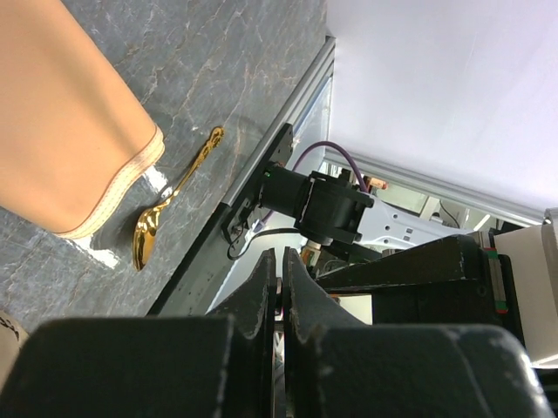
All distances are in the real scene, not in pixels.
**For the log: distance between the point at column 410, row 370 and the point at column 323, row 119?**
72 centimeters

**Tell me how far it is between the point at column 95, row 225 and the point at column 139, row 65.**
11 centimeters

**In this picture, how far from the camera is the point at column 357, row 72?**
64 centimeters

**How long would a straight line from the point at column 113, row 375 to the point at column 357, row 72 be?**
69 centimeters

